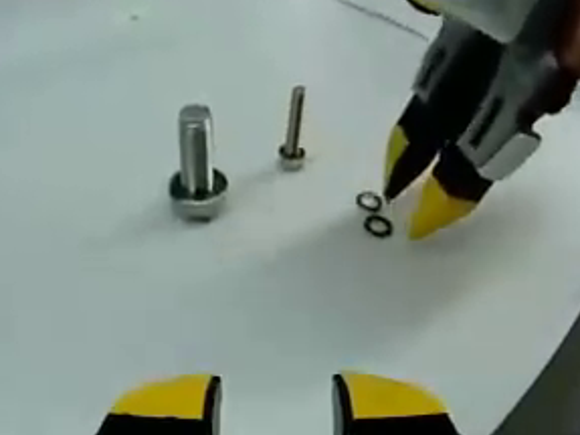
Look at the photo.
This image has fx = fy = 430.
(1) Of the table near (x=3, y=282) and the spot at (x=23, y=383), which lies nearer to the camera? Answer in a sentence.
Solution: In the comparison between the table near (x=3, y=282) and the spot at (x=23, y=383), the closer to the camera is the spot at (x=23, y=383).
(2) Camera-to-spot at (x=348, y=94) range, in centimeters? Round it. Answer in a sentence.
Solution: The spot at (x=348, y=94) appears at a camera distance of 40 cm.
(3) whats closer to the camera the spot at (x=1, y=225) or the spot at (x=494, y=205)
Answer in a sentence.
Solution: The spot at (x=1, y=225) and the spot at (x=494, y=205) differ in depth, and the closer of them is the spot at (x=1, y=225).
(4) What's the spatial distance between the table near (x=3, y=282) and the spot at (x=229, y=19), in centimeters? Round it. Answer in a sentence.
Solution: The table near (x=3, y=282) and the spot at (x=229, y=19) are 45 cm apart.
(5) Which one's nearer, the spot at (x=229, y=19) or the spot at (x=401, y=106)? Answer in a sentence.
Solution: Between the spot at (x=229, y=19) and the spot at (x=401, y=106), the one that comes first in depth is the spot at (x=401, y=106).
(6) Along the viewing direction, how far away is the spot at (x=542, y=213), in centimeters? Round it. Answer in a sentence.
Solution: The spot at (x=542, y=213) appears at a camera distance of 30 cm.
